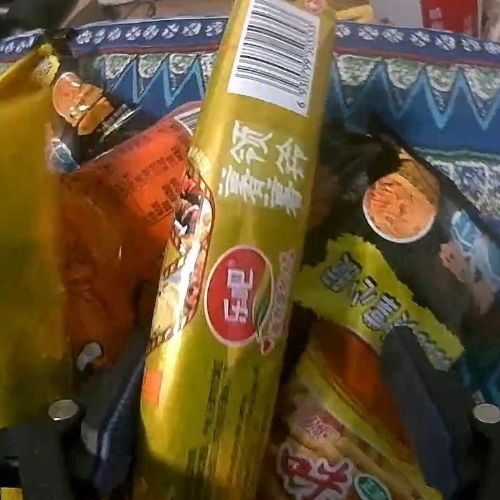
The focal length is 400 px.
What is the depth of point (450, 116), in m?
0.175
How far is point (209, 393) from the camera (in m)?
0.080
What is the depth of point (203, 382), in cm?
8.0
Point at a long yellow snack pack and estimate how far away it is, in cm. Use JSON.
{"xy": [241, 213], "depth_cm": 8.6}
